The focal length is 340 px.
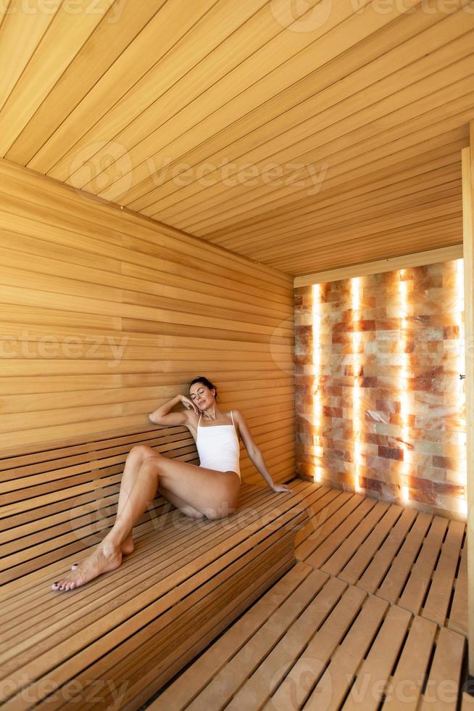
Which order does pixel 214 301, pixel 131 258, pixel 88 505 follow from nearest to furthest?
pixel 88 505 < pixel 131 258 < pixel 214 301

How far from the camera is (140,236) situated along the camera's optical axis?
2.38m

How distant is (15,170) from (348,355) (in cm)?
307

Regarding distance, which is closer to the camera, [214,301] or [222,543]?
[222,543]

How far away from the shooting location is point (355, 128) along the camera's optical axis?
1.49 metres

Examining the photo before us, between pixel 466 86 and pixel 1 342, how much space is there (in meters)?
2.28

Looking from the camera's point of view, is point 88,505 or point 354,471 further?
point 354,471

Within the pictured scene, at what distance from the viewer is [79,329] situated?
80.2 inches

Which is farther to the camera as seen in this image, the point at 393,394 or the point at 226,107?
the point at 393,394

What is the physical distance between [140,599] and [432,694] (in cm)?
124

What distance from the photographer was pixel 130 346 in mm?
2295

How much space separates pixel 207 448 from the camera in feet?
7.88

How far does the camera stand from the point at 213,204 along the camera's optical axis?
87.6 inches

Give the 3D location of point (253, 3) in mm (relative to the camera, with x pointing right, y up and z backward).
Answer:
(47, 1009, -986)

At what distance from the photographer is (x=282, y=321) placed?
12.4ft

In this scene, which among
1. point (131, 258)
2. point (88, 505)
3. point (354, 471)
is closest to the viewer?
point (88, 505)

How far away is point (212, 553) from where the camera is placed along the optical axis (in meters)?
1.69

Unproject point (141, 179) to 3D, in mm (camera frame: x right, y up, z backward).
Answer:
(-528, 974, -1901)

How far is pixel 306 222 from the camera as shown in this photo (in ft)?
8.25

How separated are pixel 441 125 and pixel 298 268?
2199 mm

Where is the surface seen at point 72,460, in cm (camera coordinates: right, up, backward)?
(-91, -58, -190)

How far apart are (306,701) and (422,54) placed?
2.39m

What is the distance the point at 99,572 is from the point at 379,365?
2854mm
